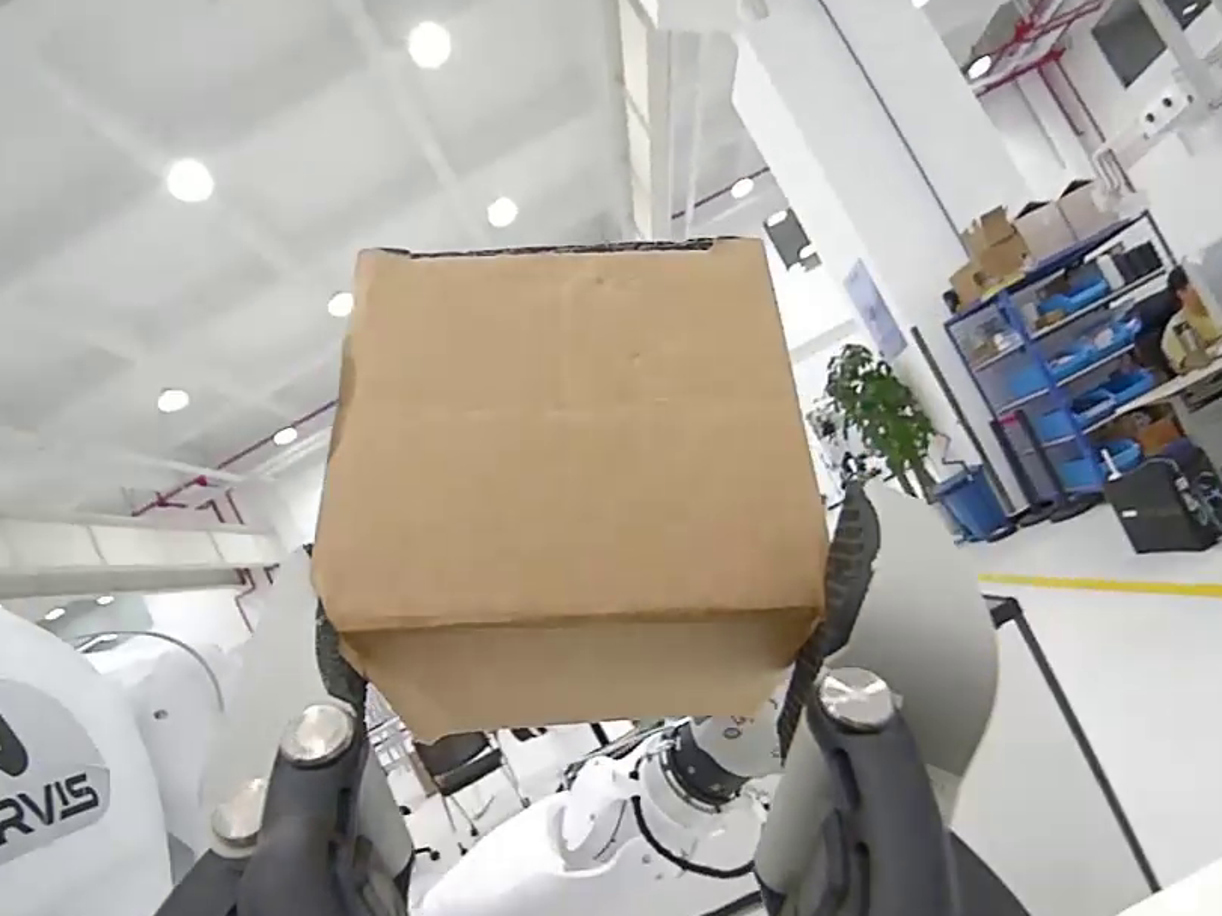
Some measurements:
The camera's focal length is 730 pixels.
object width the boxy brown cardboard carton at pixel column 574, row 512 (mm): 77
